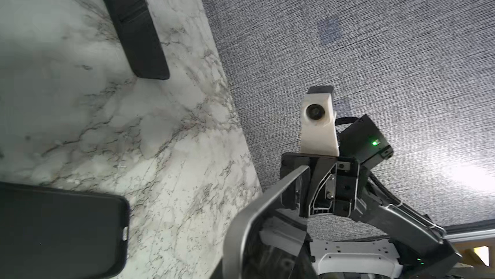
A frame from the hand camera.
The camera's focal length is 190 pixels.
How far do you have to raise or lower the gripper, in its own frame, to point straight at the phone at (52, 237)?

3.8 centimeters down

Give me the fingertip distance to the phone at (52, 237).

around 18.1 centimeters

